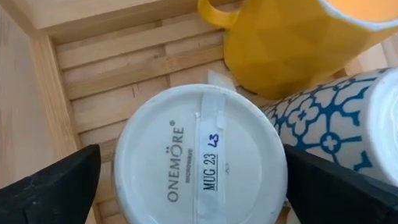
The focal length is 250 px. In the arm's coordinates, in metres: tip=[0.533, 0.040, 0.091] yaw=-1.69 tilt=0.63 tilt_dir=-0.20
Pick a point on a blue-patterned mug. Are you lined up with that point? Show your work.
Blue-patterned mug: pixel (341, 117)
Where the gripper would land if lowered straight down: (192, 153)
Error right in the picture ≈ 0.067 m
Error up in the picture ≈ 0.017 m
Picture right, in the arm's axes = (cos(yaw), sin(yaw)) = (cos(-1.69), sin(-1.69)) = (-0.119, -0.993)
Picture up, in the arm's axes = (-sin(yaw), cos(yaw)) = (0.993, -0.119)
Move = error right × picture right + error up × picture up = 0.067 × (-0.119, -0.993) + 0.017 × (0.993, -0.119) = (0.009, -0.069) m
Goal = tip + move = (0.533, 0.040) + (0.009, -0.069) = (0.542, -0.029) m
Distance to move = √(0.009² + (-0.069)²) = 0.070 m
Lined up (within 0.02 m)? 0.070 ≥ 0.02, so no
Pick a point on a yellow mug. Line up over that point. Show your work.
Yellow mug: pixel (294, 23)
Where the gripper would land if lowered straight down: (192, 153)
Error right in the picture ≈ 0.061 m
Error up in the picture ≈ 0.074 m
Picture right, in the arm's axes = (cos(yaw), sin(yaw)) = (cos(-1.69), sin(-1.69)) = (-0.119, -0.993)
Picture up, in the arm's axes = (-sin(yaw), cos(yaw)) = (0.993, -0.119)
Move = error right × picture right + error up × picture up = 0.061 × (-0.119, -0.993) + 0.074 × (0.993, -0.119) = (0.066, -0.069) m
Goal = tip + move = (0.533, 0.040) + (0.066, -0.069) = (0.599, -0.029) m
Distance to move = √(0.066² + (-0.069)²) = 0.095 m
Lined up before moving (within 0.02 m)? 0.095 ≥ 0.02, so no
